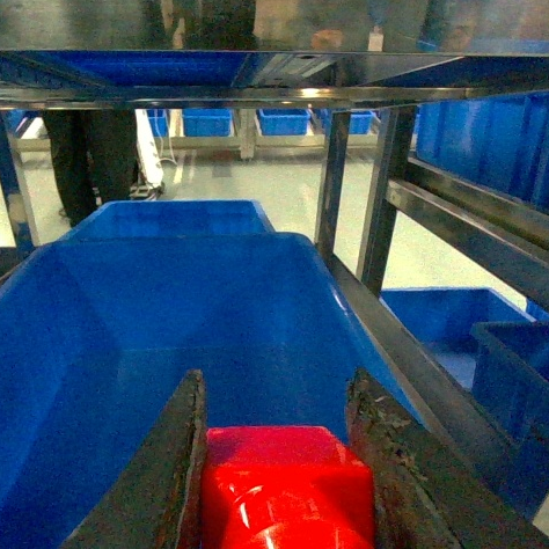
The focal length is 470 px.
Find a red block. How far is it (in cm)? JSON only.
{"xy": [286, 489], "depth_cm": 7.5}
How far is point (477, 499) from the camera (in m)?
0.063
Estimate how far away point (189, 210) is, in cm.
101.3
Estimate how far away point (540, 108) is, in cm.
63.1
